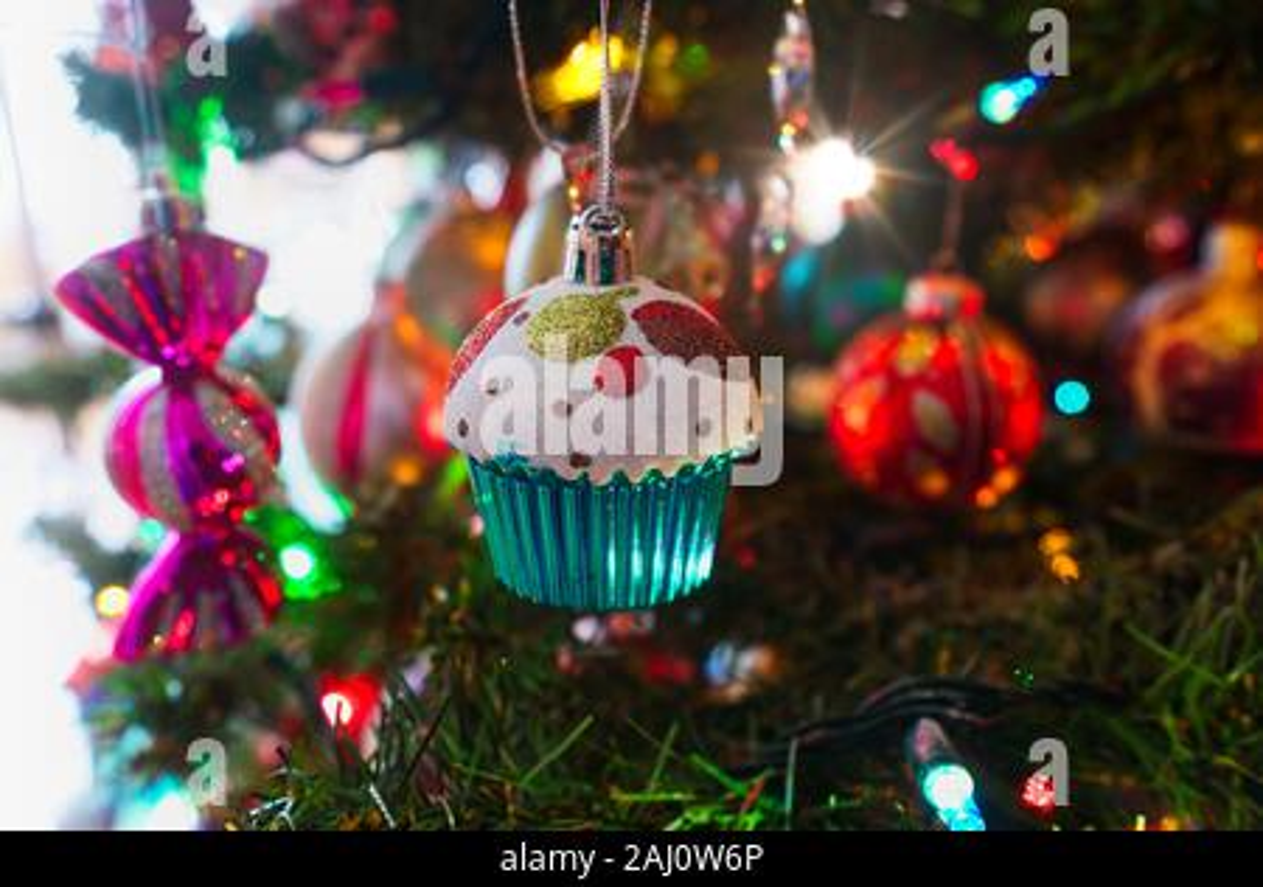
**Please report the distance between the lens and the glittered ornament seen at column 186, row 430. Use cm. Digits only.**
45.5

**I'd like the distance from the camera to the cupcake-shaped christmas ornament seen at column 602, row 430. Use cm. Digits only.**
40.2

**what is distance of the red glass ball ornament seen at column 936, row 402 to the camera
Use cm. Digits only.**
56.0

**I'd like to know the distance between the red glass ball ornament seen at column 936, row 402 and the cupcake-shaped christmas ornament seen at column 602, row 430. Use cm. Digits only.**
18.6

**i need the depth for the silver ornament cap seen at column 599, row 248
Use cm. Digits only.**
41.6

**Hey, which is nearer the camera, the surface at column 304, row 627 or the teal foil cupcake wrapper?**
teal foil cupcake wrapper

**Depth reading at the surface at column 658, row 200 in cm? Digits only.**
52.5

